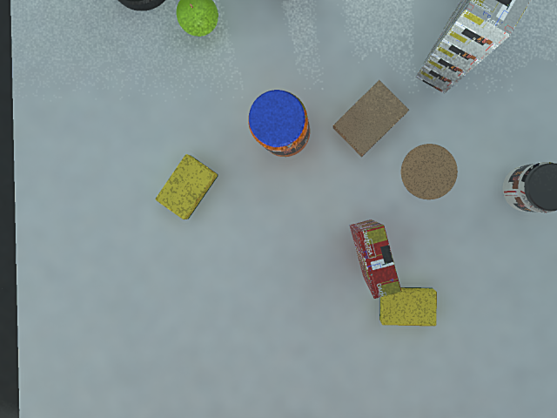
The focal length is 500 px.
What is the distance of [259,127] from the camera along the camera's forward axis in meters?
0.70

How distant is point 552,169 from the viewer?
71.1cm

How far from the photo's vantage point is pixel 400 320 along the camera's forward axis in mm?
805

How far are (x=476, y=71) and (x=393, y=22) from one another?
0.16 meters

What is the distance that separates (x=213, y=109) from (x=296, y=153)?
6.40 inches

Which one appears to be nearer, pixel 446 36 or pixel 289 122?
pixel 446 36

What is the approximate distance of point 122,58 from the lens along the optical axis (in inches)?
34.30

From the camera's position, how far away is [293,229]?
849mm

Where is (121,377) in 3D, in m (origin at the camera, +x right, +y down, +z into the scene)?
(-0.273, 0.294, 0.882)

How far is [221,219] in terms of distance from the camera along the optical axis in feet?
2.82

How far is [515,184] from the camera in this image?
2.473 ft

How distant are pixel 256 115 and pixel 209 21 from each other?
214mm

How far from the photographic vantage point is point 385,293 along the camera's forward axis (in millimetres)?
648

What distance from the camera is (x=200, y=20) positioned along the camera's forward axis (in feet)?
2.62

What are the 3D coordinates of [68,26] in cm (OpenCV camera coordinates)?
(-36.2, -31.5, 87.9)

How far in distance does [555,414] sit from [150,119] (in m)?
0.85

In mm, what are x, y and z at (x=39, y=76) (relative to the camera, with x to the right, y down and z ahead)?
(-414, -230, 885)

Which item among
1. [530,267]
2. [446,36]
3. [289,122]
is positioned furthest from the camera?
[530,267]

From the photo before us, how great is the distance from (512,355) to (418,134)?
406 mm

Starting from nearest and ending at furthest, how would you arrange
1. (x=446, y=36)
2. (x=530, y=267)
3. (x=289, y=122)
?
(x=446, y=36) < (x=289, y=122) < (x=530, y=267)

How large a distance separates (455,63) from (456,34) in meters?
0.09

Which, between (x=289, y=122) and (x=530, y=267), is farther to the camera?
(x=530, y=267)
